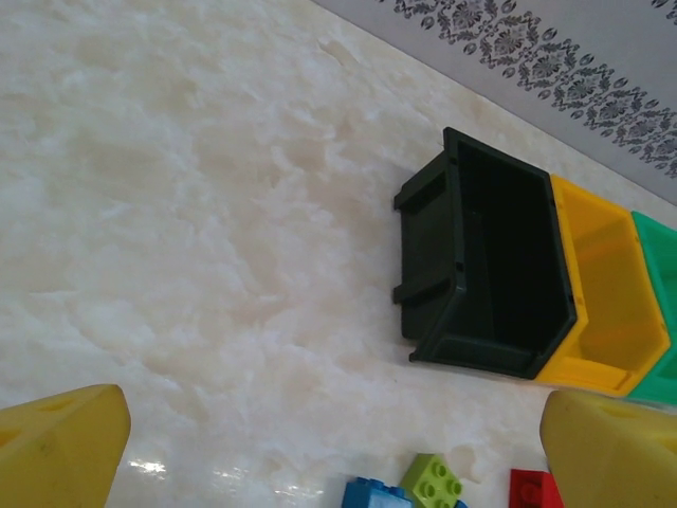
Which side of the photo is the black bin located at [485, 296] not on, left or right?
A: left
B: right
A
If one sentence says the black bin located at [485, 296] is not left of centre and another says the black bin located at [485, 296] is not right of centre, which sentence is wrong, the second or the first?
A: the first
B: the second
B
